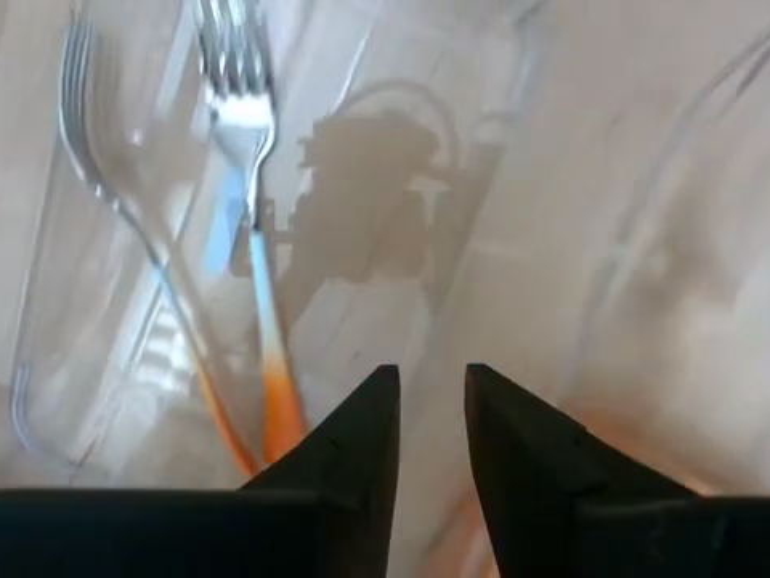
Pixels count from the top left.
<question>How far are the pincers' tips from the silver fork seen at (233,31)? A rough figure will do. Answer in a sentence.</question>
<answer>It's 14 cm.</answer>
